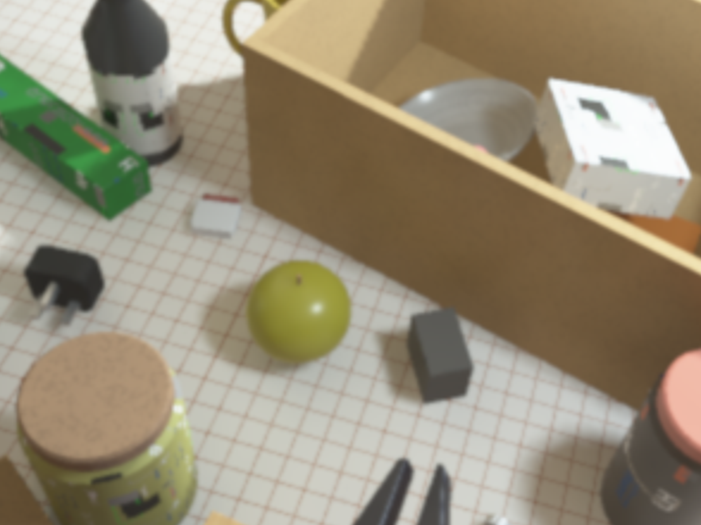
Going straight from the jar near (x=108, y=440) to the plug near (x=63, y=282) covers 20.1 centimeters.
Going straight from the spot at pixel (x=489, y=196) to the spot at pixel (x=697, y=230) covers 22.3 centimeters.
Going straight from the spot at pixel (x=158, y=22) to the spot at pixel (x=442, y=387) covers 33.6 centimeters.
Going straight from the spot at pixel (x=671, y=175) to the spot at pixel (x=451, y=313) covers 18.5 centimeters.
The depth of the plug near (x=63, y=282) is 70.7 centimeters.
